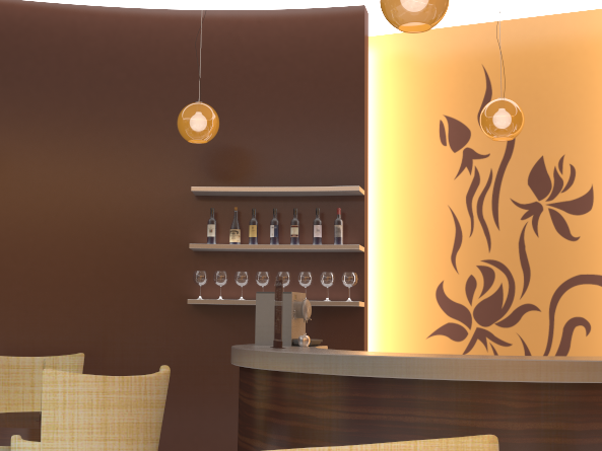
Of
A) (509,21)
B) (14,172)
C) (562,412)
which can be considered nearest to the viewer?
(562,412)

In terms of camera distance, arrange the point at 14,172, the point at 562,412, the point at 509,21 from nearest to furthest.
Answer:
the point at 562,412 → the point at 14,172 → the point at 509,21

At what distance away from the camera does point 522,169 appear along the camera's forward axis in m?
7.37

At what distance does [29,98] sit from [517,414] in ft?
15.5

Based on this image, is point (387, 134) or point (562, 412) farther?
point (387, 134)

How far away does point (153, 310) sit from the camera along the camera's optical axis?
709 centimetres

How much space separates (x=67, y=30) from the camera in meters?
7.23

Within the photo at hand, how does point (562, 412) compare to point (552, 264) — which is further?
point (552, 264)

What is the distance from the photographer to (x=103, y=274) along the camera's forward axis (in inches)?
279

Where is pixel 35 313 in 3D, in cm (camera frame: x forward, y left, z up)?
(696, 206, -68)

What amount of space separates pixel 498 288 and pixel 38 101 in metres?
4.00

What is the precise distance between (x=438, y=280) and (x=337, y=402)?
10.8ft

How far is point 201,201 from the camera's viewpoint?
720cm

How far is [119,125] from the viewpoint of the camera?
7.22 m

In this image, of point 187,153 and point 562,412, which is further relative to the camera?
point 187,153

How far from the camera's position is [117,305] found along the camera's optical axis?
7070mm

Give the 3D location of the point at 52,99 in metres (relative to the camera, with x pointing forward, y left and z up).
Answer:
(7.15, 2.00, 1.01)

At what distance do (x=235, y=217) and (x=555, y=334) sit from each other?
267 cm

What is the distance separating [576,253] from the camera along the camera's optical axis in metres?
7.15

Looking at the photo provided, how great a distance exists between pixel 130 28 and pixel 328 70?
5.48ft

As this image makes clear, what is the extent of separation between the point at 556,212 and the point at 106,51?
12.7ft

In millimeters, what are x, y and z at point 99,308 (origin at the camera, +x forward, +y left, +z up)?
(7052, 1572, -649)

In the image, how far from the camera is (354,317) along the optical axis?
697 cm
